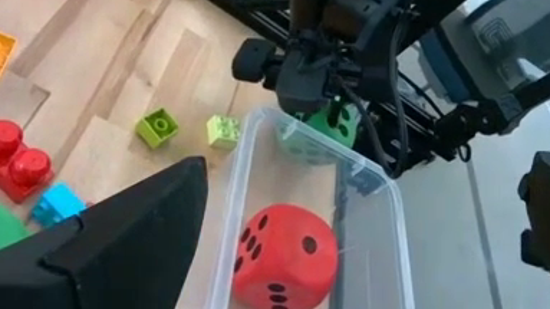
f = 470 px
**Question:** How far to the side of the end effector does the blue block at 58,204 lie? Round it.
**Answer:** Left 22 cm.

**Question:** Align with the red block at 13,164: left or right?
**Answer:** Left.

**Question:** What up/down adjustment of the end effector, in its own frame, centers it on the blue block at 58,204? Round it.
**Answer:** Down 15 cm.

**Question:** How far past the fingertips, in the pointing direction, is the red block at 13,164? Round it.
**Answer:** 22 cm.

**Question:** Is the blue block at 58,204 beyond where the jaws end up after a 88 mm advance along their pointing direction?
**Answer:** Yes.

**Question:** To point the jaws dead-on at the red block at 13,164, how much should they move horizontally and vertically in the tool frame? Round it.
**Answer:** Left 25 cm; down 12 cm.

